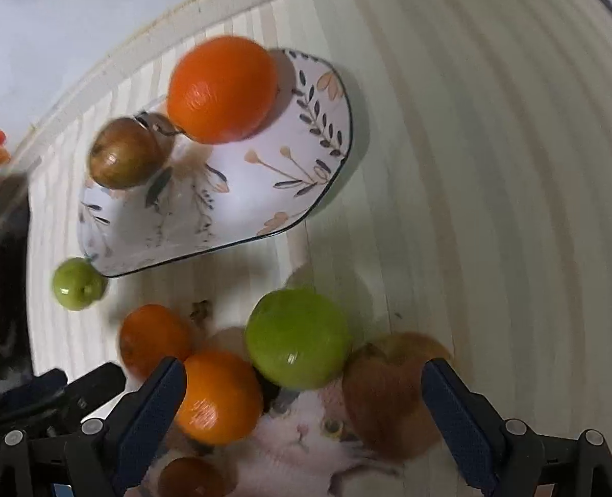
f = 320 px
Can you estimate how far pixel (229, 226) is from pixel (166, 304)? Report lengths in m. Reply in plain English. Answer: The straight-line distance between pixel (166, 304) and pixel (229, 226) is 0.093 meters.
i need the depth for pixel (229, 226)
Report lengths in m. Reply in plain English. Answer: Pixel (229, 226) sits 0.217 meters from the camera.
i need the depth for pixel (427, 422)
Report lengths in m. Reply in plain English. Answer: Pixel (427, 422) has a depth from the camera of 0.117 meters.
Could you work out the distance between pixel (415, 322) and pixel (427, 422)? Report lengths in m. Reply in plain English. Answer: Pixel (415, 322) and pixel (427, 422) sit about 0.074 meters from each other.
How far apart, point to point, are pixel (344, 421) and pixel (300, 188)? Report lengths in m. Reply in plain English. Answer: Taking depth into account, pixel (344, 421) and pixel (300, 188) are 0.158 meters apart.
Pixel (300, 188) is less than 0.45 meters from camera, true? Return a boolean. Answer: true
